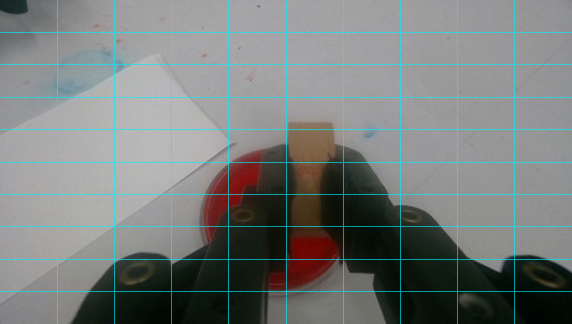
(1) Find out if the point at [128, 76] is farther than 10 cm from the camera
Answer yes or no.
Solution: Yes
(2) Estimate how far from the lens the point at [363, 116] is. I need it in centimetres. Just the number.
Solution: 20.4
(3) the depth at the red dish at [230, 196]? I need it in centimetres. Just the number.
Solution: 15.8
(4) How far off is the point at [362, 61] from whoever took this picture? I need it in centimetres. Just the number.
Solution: 23.0
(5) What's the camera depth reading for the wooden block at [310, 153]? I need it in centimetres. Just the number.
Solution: 10.5
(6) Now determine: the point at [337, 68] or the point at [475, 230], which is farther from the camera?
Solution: point at [337, 68]
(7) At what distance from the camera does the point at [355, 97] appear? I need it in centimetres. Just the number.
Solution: 21.2
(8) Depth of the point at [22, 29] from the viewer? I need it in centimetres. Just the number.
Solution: 23.6
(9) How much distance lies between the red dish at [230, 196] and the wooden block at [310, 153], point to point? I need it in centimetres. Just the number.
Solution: 6.9
